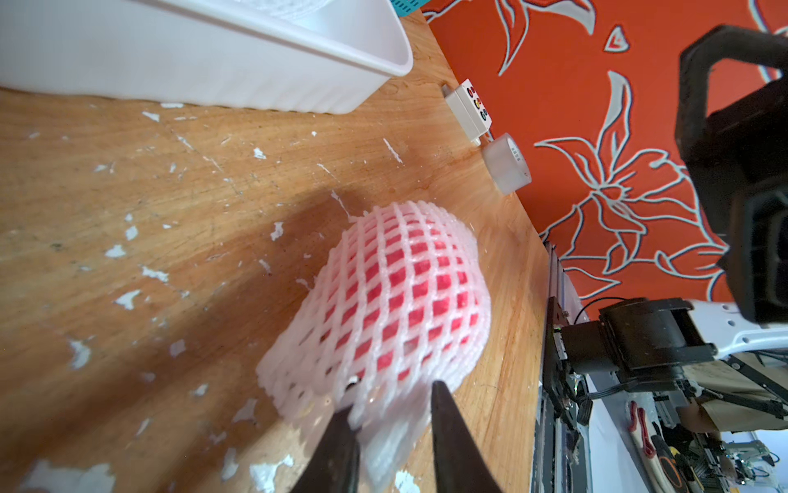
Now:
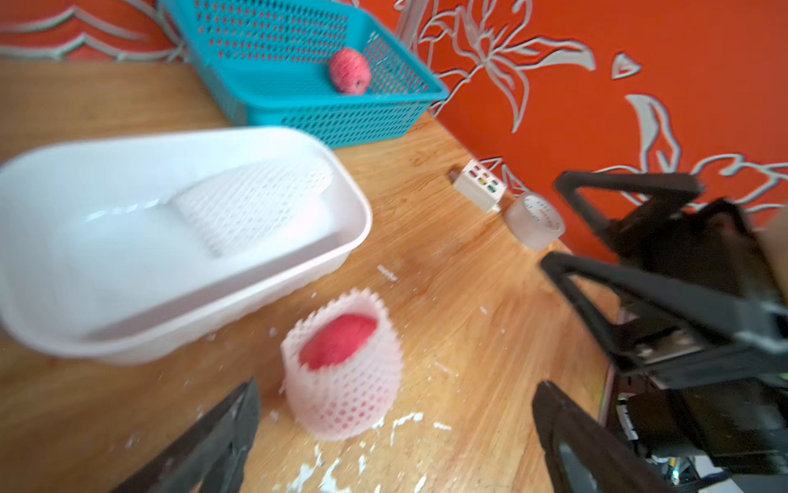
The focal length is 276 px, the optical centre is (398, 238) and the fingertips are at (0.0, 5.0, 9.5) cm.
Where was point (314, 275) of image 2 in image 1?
[324, 100]
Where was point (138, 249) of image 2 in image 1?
out of view
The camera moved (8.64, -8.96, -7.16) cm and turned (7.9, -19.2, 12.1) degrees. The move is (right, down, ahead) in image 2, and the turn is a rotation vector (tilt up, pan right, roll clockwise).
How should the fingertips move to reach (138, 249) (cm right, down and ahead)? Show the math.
Same point in image 1: out of view, so can't triangulate
Estimated depth ≈ 23.7 cm
Right of the camera = (x - centre x) × depth / focal length = (138 - 398) × 23.7 / 276 = -22.3 cm
Down from the camera = (y - centre y) × depth / focal length = (249 - 238) × 23.7 / 276 = 0.9 cm
From the fingertips = (right, down, depth) - fingertips = (-22.3, 0.9, 23.7) - (0.0, 5.0, 9.5) = (-22.3, -4.1, 14.2) cm
Is that point where the fingertips would close? no
